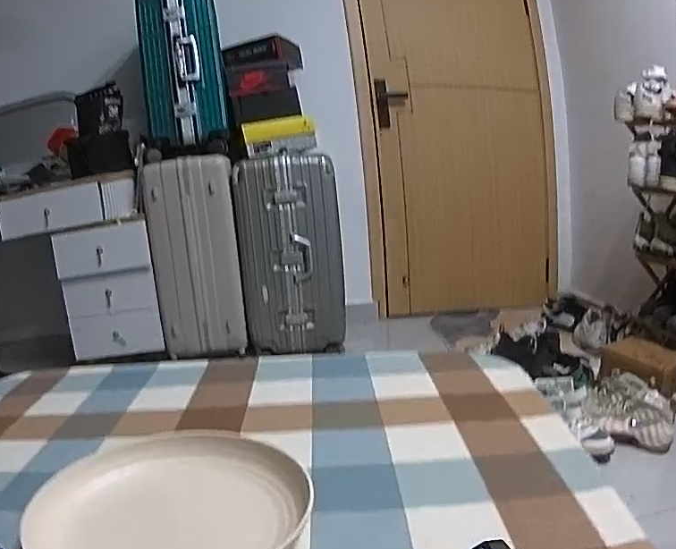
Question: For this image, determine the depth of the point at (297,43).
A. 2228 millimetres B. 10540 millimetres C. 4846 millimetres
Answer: A

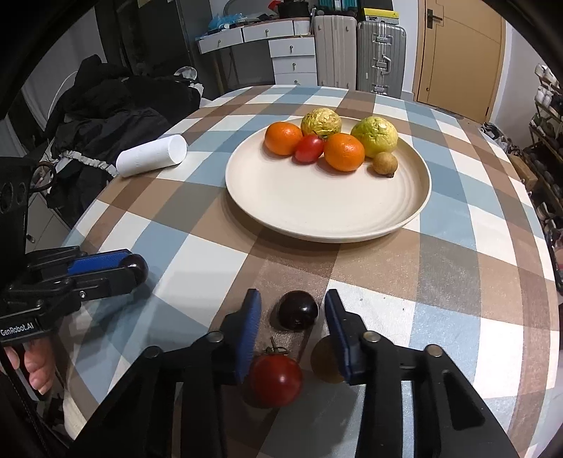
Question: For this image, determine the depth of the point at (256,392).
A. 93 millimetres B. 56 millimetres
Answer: A

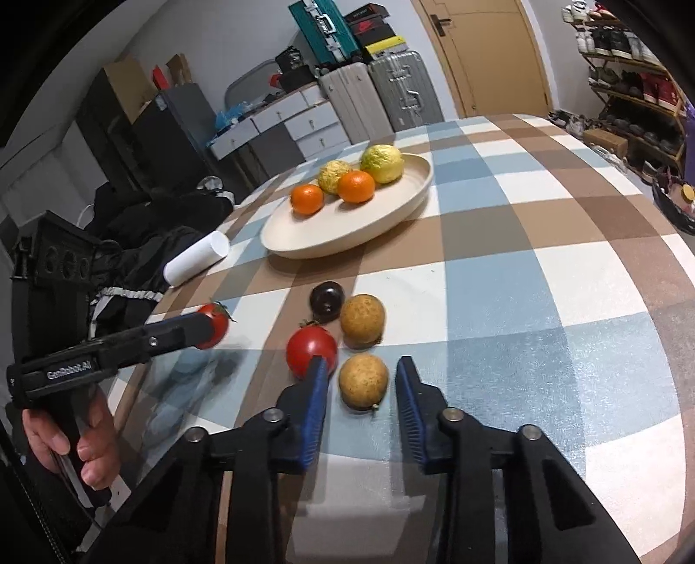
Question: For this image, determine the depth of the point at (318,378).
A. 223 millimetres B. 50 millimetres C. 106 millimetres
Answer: C

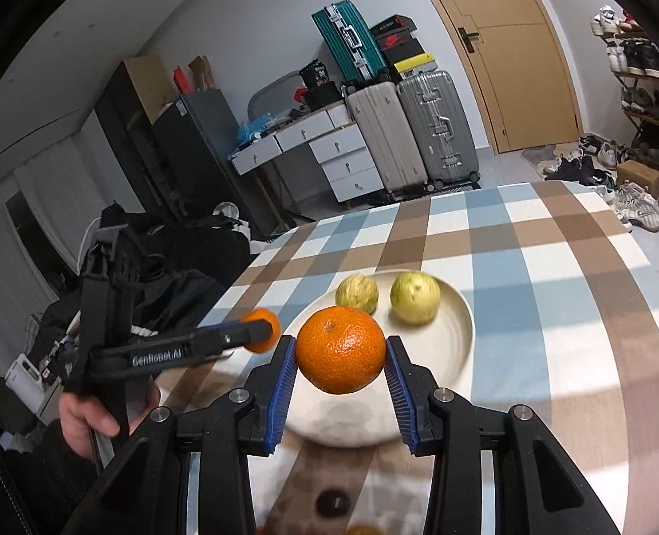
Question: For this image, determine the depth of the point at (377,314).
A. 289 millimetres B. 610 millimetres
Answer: A

